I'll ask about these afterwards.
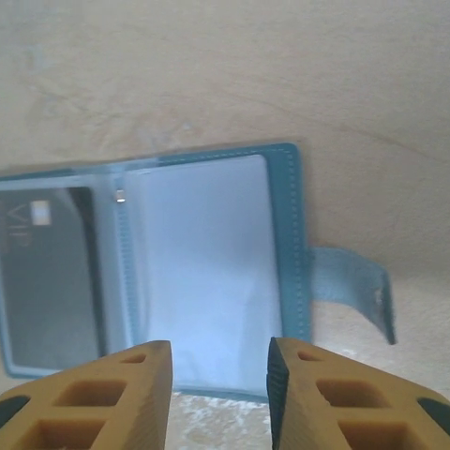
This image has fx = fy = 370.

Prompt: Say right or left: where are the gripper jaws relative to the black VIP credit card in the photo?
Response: Right

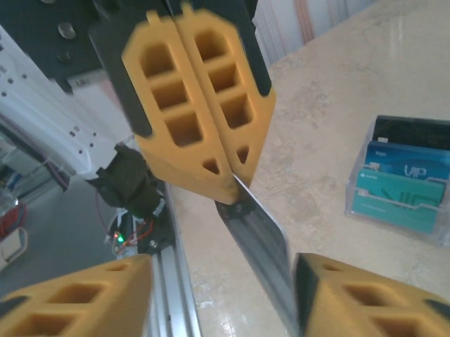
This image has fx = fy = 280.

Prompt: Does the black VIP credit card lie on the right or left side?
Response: Right

